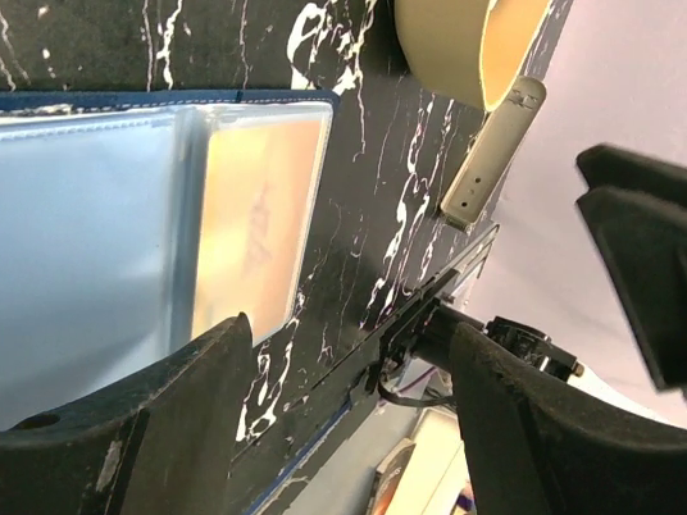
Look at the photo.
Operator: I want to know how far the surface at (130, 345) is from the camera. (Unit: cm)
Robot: 14.4cm.
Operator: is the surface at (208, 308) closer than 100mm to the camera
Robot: No.
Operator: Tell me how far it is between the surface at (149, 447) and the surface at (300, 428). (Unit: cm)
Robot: 27.0cm.
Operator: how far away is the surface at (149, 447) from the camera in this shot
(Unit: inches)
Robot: 3.1in.
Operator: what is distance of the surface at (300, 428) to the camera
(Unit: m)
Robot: 0.336m.
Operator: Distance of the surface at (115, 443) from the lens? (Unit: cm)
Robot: 6.8cm.
